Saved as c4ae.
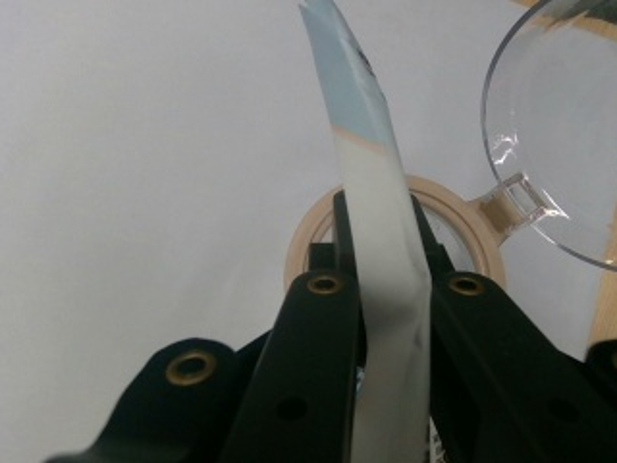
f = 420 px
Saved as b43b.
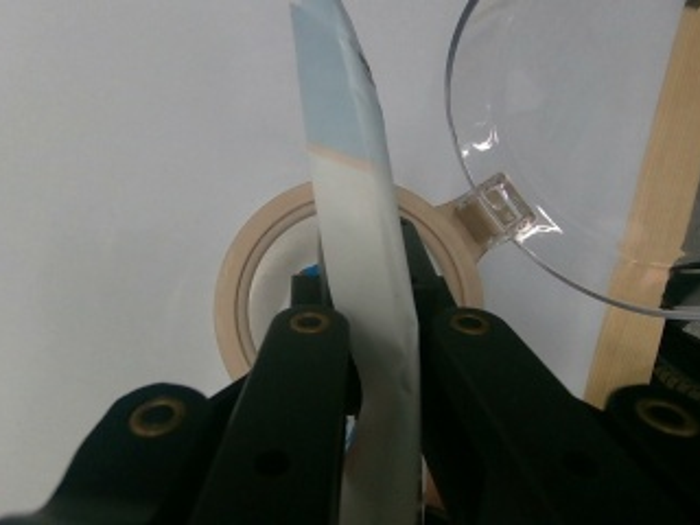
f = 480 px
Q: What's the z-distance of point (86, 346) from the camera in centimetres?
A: roughly 21.8 centimeters
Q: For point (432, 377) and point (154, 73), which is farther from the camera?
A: point (154, 73)
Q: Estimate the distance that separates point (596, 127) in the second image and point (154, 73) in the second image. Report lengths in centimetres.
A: roughly 23.2 centimeters
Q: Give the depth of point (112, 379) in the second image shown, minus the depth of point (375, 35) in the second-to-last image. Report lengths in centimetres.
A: -6.4 centimeters
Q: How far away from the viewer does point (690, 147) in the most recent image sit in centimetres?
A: roughly 26.1 centimeters
